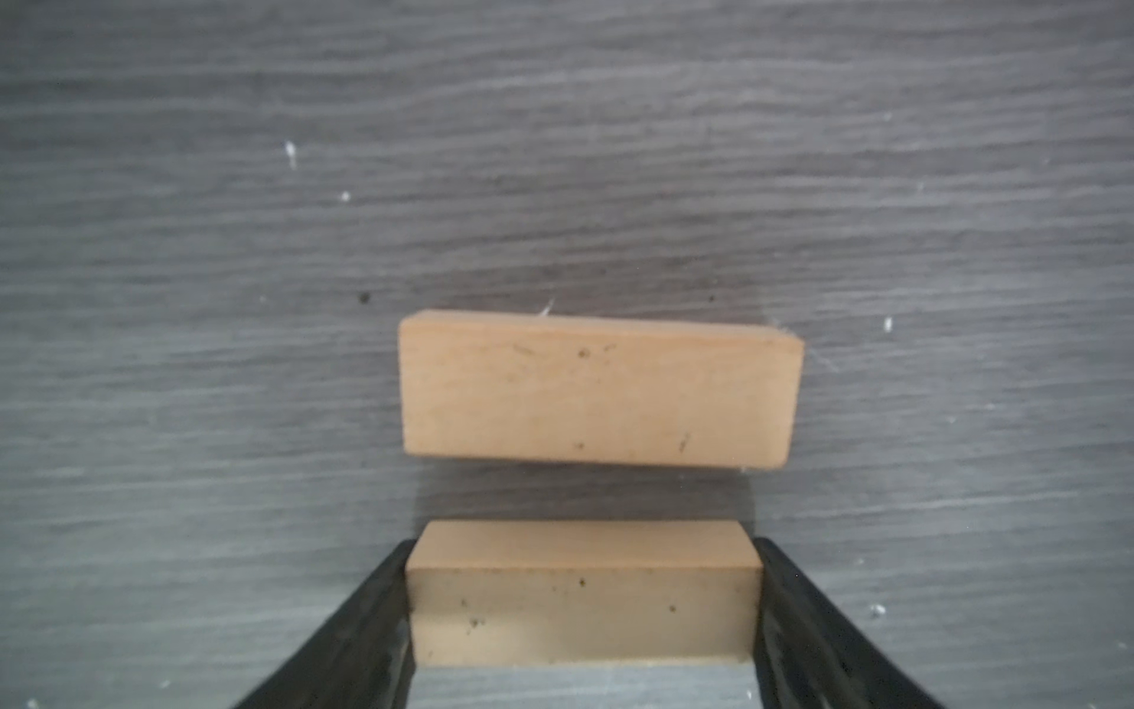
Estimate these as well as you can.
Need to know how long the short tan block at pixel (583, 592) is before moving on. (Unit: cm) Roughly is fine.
7 cm
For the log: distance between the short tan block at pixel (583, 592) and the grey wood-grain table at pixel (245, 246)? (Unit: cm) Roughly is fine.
10 cm
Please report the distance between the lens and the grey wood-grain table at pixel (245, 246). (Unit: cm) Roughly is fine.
8 cm
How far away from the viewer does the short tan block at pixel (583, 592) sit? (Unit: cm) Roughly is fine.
8 cm
